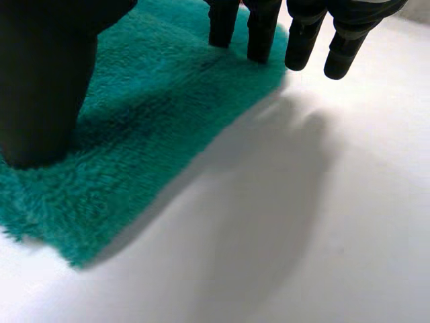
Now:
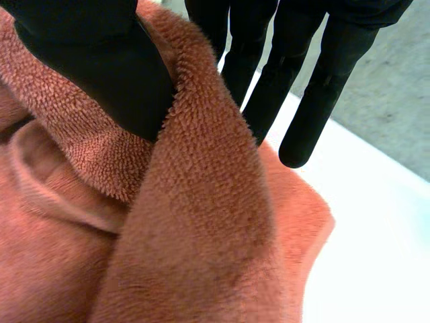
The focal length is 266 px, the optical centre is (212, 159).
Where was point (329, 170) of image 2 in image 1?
out of view
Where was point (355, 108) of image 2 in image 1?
out of view
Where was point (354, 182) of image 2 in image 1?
out of view
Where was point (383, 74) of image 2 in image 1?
out of view
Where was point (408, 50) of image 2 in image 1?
out of view
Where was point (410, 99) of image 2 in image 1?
out of view
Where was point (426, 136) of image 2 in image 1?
out of view
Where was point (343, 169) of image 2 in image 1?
out of view
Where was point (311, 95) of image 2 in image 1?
moved
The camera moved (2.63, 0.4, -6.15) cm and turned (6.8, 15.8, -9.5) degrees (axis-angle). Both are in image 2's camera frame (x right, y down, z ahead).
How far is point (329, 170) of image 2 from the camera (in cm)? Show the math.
In image 1: out of view, so can't triangulate
Depth by eye ≈ 37.2 cm
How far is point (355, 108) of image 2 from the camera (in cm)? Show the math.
In image 1: out of view, so can't triangulate
Depth by eye ≈ 64.7 cm
